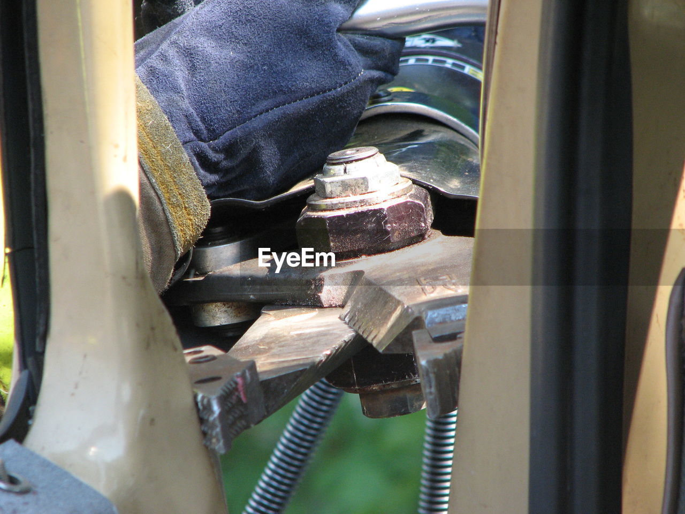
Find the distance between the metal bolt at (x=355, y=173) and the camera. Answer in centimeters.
47.8
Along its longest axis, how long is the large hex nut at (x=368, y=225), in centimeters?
6.2
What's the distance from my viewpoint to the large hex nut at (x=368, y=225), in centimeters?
47.2
